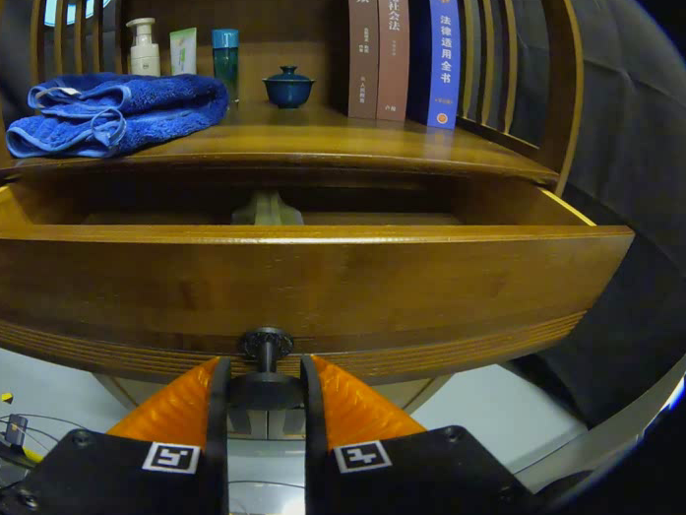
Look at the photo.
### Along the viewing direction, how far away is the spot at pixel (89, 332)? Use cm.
12.7

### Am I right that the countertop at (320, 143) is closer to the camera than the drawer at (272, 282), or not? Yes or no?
no

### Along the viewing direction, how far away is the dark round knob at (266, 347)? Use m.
0.135

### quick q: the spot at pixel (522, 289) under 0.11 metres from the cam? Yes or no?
no

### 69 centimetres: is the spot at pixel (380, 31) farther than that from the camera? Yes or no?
no

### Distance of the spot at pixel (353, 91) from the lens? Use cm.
34.2

